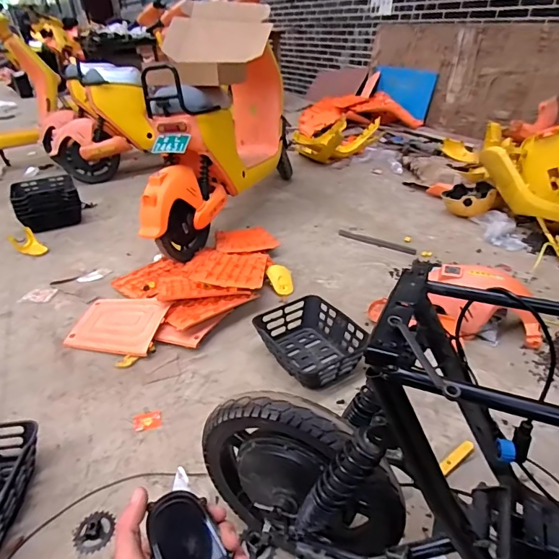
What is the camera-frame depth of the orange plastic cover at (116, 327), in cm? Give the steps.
Opposite edges: (63, 344), (169, 304)
Actual size parallel to the image plane ≈ 40.4 cm
Apparent size = √((169 - 63)² + (344 - 304)²) = 113 px
Focal length ≈ 420 px
Distance = focal length × actual size / apparent size = 420 × 40.4 / 113 = 150.2 cm
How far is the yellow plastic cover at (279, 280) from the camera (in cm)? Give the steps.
Opposite edges: (279, 264), (279, 296)
Actual size parallel to the image plane ≈ 12.9 cm
Apparent size = 296 - 264 = 32 px
Distance = focal length × actual size / apparent size = 420 × 12.9 / 32 = 169.3 cm
